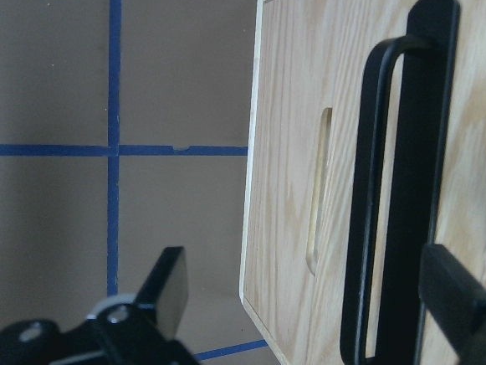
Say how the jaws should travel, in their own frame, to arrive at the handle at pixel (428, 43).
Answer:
5.7 cm right, then 8.7 cm up, then 3.8 cm forward.
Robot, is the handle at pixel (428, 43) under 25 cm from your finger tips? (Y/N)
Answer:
Y.
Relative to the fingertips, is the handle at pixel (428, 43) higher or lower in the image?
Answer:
Higher.
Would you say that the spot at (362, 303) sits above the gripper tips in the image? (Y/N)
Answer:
N.
